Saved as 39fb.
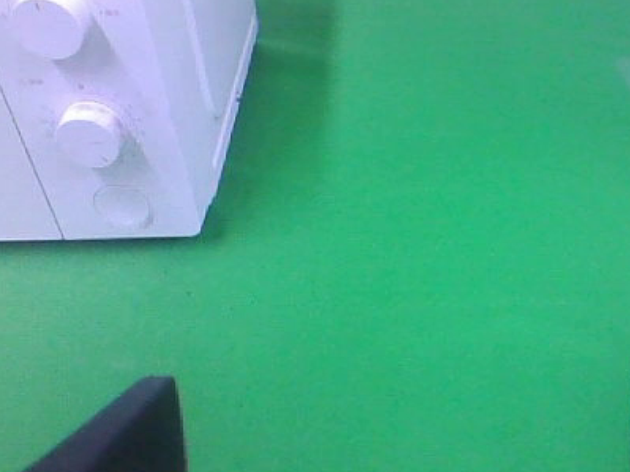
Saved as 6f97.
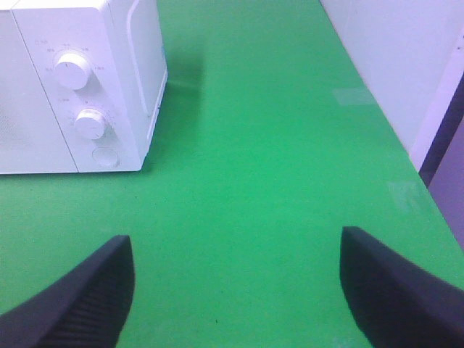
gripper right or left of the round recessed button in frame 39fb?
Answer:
right
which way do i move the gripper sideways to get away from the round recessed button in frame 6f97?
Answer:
right
